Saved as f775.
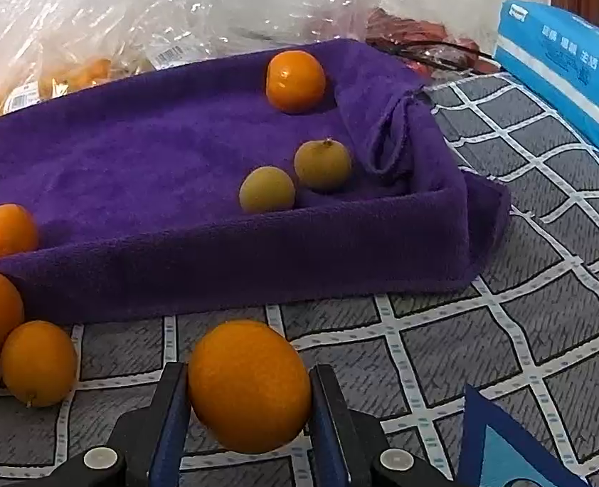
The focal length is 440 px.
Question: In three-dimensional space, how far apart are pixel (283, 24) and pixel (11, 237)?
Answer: 0.256 metres

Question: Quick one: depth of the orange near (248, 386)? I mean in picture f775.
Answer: 0.099 metres

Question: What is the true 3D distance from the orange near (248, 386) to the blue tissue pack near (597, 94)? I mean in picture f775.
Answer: 0.260 metres

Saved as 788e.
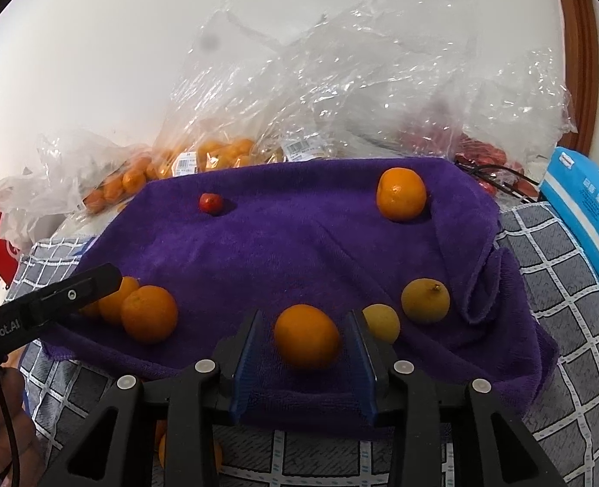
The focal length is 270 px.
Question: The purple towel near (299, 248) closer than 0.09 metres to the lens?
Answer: nope

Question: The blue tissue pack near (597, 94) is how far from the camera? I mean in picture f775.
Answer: 0.213 metres

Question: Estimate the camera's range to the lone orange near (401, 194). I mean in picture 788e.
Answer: 0.188 metres

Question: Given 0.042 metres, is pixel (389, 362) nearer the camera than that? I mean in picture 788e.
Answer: nope

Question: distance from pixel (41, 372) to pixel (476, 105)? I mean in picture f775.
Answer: 0.294 metres

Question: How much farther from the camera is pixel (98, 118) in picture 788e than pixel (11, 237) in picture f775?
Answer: 0.192 metres

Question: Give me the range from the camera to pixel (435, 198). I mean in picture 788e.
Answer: 0.198 metres

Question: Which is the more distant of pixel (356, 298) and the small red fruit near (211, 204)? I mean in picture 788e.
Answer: the small red fruit near (211, 204)

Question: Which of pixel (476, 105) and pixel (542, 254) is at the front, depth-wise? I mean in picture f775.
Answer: pixel (542, 254)

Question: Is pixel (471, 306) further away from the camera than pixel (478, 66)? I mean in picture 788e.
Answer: nope

